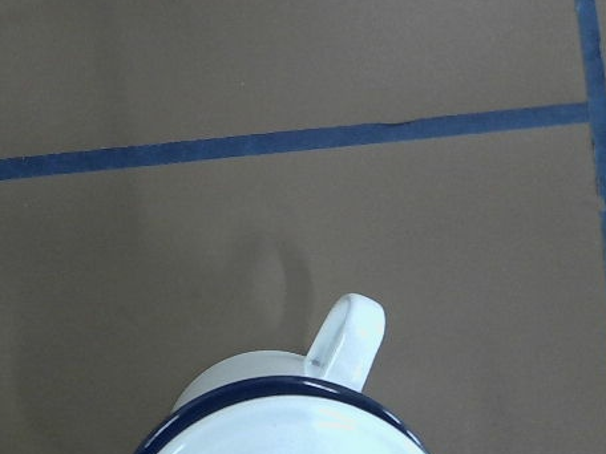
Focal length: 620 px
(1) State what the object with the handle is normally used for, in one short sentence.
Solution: It is normally used for holding drinks.
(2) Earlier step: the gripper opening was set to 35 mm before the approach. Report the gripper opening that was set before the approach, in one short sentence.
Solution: The gripper opening was set to 35 mm.
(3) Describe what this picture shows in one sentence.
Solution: A white mug with a dark blue rim and a white handle sits at the bottom edge of the view, on a brownish-grey surface marked with strips of blue tape.
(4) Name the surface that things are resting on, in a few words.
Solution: A flat brownish-grey surface with blue lines
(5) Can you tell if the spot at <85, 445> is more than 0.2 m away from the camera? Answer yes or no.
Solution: yes
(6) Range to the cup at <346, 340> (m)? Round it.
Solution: Somewhere near 0.22 m.
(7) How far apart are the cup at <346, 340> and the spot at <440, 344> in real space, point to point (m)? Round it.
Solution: Around 0.08 m.
